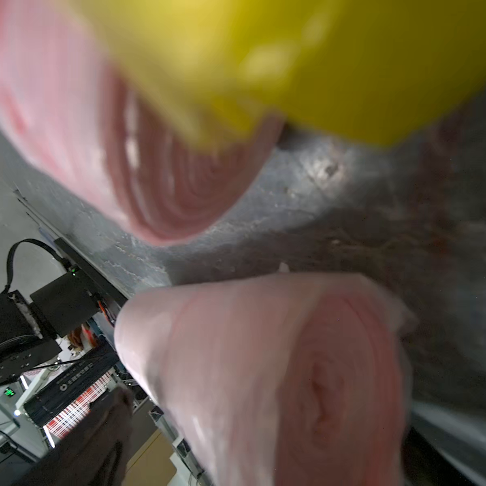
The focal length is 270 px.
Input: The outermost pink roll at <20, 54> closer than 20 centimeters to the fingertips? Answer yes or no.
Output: Yes.
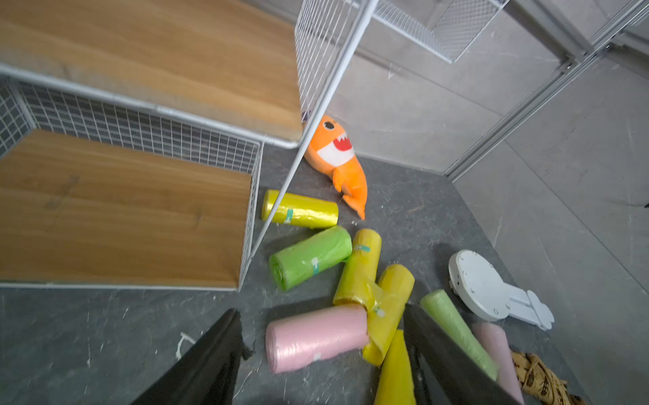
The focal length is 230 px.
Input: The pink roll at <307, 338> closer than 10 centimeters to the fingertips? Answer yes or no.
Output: No.
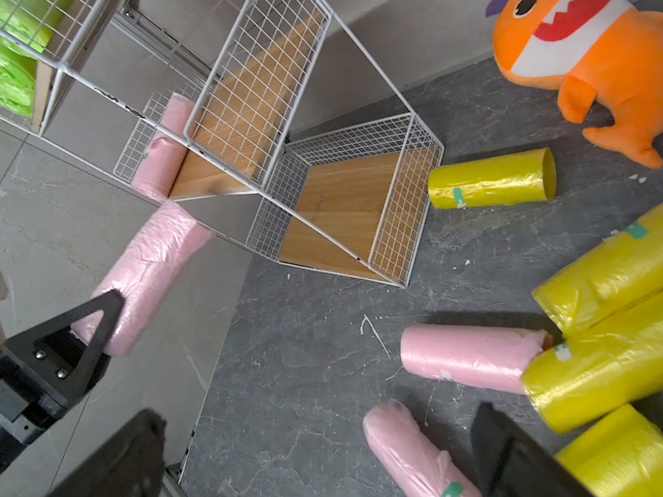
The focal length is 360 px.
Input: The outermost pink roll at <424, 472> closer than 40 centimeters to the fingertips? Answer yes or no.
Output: Yes.
